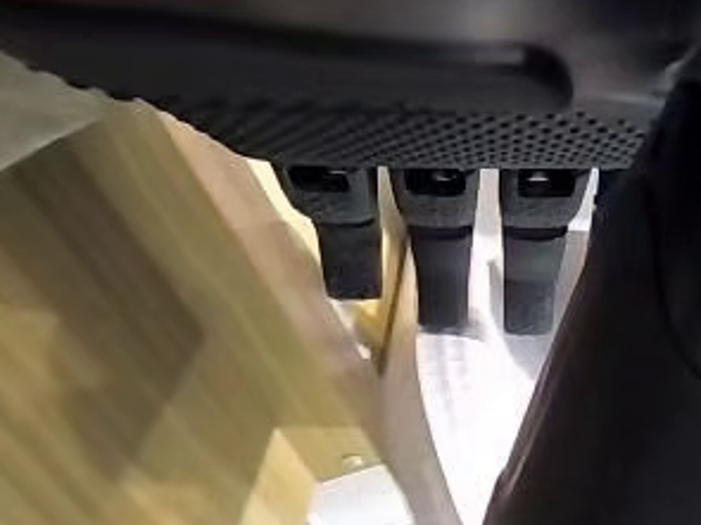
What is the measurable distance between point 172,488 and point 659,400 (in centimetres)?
40.6

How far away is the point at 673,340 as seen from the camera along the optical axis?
0.057m

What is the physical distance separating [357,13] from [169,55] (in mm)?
17

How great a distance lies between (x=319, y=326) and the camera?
0.750 feet

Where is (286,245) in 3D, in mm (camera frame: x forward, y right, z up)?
(221, -18, 5)

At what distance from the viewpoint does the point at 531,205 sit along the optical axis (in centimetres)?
14.7

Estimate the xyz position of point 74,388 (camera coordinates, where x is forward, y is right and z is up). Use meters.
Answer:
(0.395, -0.133, -0.063)

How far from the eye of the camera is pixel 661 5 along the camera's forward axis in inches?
2.06

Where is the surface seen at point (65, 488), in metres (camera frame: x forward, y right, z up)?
(0.367, -0.128, -0.105)

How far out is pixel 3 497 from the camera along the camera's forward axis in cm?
33.8

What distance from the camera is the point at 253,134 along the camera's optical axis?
8.7 cm

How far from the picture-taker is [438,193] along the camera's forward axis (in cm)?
15.2

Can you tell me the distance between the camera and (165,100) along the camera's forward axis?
74 millimetres

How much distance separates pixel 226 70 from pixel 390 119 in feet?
0.068

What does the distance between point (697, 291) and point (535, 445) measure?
27 mm

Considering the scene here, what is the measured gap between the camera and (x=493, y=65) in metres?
0.060
